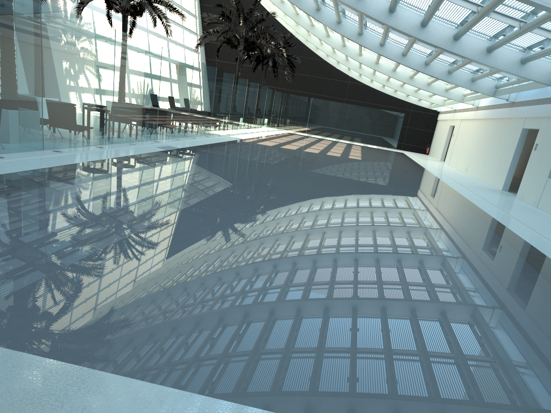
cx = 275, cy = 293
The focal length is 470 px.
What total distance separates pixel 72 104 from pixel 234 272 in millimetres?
7758

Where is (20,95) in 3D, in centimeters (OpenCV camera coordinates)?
(-464, -360, 853)

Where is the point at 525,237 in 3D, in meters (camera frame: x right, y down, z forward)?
(4.91, -1.10, 9.21)

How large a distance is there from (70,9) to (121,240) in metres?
20.0

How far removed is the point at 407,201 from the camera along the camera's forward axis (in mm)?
11337

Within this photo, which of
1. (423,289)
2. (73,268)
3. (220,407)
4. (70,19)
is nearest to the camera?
(220,407)

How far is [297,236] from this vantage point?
6.46 metres

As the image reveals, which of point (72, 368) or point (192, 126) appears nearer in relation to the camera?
point (72, 368)

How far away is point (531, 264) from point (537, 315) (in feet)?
8.43

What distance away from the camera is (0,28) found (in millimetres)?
7769

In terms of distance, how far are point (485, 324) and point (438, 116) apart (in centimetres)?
3577

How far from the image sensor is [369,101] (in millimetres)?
36331

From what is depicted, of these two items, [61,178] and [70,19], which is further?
[70,19]

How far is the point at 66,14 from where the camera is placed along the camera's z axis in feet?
30.6

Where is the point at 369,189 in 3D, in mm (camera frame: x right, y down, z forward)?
(2454, -2725, 12260)

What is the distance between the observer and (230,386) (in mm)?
2822

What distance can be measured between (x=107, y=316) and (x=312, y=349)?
1508 mm

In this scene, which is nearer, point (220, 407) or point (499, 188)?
point (220, 407)

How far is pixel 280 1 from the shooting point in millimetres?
23890

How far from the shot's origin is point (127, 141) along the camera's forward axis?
42.3ft

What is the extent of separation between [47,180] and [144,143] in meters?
6.75

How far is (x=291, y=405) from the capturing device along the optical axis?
2.74 meters

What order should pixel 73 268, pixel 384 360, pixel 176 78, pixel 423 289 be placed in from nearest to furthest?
pixel 384 360 < pixel 73 268 < pixel 423 289 < pixel 176 78
